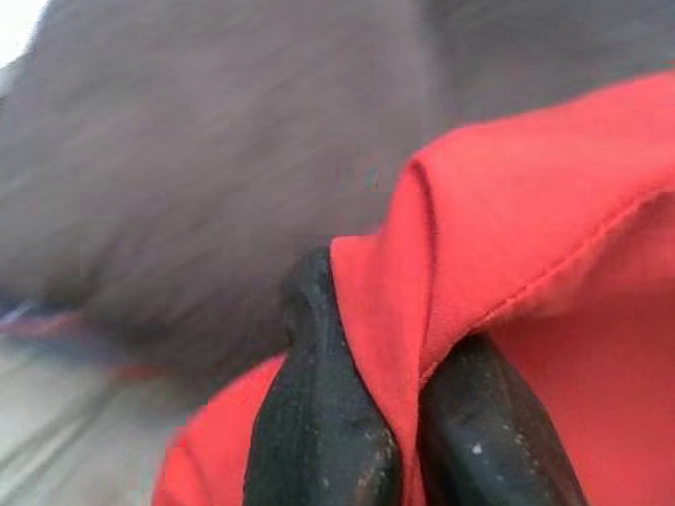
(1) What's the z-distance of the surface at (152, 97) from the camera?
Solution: ~285 mm
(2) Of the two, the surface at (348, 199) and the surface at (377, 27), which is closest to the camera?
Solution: the surface at (348, 199)
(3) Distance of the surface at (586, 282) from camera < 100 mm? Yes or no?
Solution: yes
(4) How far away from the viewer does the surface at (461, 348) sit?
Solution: ~64 mm
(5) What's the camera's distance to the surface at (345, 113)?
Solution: ~285 mm
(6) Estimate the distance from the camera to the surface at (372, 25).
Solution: ~320 mm
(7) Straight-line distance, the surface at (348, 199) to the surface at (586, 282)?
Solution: ~211 mm
